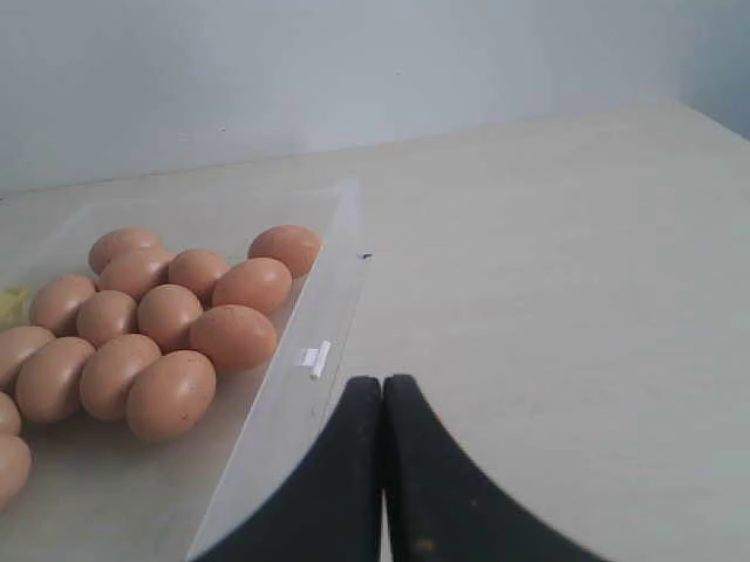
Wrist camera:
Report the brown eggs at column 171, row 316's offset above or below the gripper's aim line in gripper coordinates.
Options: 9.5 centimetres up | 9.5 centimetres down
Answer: 9.5 centimetres down
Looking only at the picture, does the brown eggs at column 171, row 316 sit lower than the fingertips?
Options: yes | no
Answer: no
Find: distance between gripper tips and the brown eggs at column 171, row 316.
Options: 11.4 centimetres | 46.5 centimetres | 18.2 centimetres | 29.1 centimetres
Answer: 29.1 centimetres
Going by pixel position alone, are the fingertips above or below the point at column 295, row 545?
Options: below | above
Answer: above
